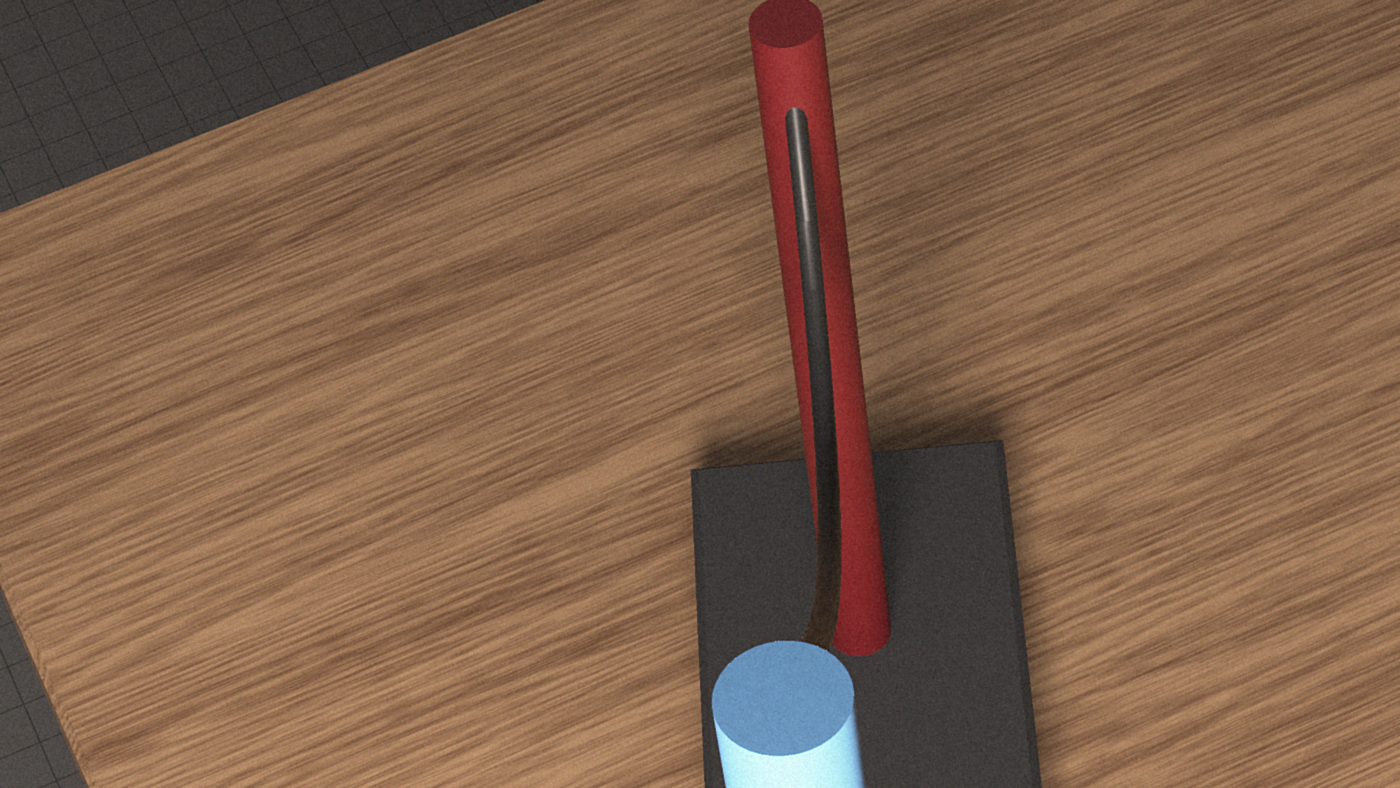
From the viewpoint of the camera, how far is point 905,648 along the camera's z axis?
856mm

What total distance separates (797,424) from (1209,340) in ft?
0.32

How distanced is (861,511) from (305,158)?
9.11 inches

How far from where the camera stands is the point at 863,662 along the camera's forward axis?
2.805 feet

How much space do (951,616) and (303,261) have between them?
0.663ft

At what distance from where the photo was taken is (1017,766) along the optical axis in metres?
0.83

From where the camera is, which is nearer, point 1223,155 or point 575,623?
point 575,623

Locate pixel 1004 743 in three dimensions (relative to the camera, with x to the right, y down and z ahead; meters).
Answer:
(0.064, 0.073, 0.837)

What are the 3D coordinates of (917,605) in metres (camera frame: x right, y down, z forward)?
(0.047, 0.046, 0.863)

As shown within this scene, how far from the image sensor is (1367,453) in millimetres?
897

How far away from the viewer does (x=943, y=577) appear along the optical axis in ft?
2.85

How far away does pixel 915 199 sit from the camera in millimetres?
962

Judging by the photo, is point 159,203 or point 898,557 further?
point 159,203

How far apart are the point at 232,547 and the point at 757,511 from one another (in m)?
0.12

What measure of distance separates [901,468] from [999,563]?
35 millimetres

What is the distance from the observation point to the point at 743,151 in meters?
0.98

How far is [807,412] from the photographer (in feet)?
2.62

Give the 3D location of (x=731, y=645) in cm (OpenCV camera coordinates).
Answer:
(0.7, 5.4, 86.2)

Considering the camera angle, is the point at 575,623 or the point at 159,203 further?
the point at 159,203

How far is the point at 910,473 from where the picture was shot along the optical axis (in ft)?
2.91

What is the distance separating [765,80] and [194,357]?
0.874 feet
